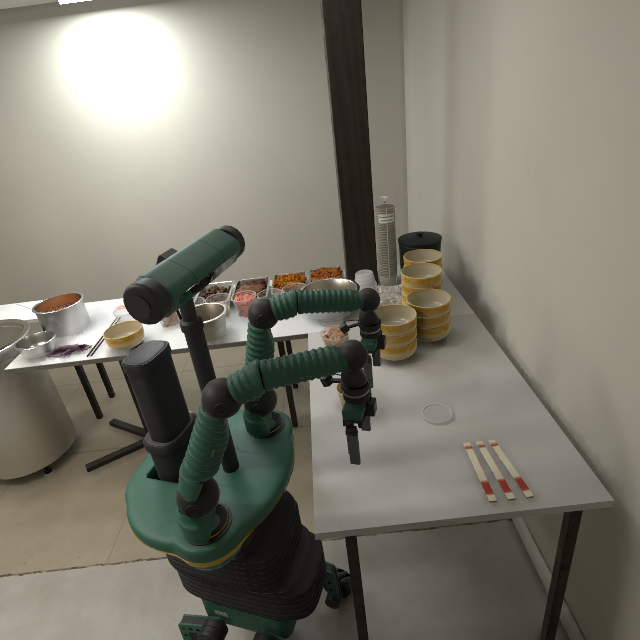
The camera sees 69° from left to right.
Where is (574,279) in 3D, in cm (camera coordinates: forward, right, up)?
(137.1, 75.5, 12.0)

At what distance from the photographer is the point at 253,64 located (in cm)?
319.6

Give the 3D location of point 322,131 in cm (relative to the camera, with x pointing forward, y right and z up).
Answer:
(341.3, 1.8, 139.3)

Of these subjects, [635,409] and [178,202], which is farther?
[178,202]

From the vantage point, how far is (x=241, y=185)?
357.0 centimetres

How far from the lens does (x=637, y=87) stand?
40.18 inches

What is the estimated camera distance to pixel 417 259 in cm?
240.5

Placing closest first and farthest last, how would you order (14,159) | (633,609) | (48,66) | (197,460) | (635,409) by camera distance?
(197,460) → (635,409) → (633,609) → (48,66) → (14,159)

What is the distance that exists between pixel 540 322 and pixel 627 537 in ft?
2.27

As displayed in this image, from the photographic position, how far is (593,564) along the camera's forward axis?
1.46 metres

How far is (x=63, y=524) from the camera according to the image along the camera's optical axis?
7.824ft

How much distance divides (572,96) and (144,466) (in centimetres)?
165.3

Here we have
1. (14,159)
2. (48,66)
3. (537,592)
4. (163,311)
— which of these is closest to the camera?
(163,311)

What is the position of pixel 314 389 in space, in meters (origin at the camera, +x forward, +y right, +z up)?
(1.821, -0.022, -0.274)

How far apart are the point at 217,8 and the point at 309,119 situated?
0.90 m

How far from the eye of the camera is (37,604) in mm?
2013

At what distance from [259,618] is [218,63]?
10.679 ft

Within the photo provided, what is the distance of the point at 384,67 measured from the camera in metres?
3.24

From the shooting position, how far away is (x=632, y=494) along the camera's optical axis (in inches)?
47.84

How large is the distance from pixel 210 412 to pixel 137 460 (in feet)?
6.65

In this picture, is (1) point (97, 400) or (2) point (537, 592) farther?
(1) point (97, 400)

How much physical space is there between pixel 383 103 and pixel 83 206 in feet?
7.92
